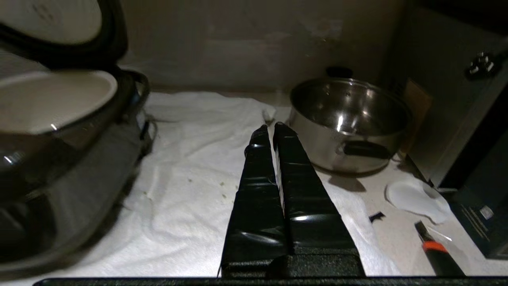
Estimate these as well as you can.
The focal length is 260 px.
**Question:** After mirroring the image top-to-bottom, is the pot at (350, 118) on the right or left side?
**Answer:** right

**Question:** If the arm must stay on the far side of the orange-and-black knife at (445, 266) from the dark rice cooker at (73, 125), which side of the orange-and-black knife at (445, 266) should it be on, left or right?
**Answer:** right

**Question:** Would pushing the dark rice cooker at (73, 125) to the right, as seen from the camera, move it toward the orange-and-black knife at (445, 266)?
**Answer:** yes

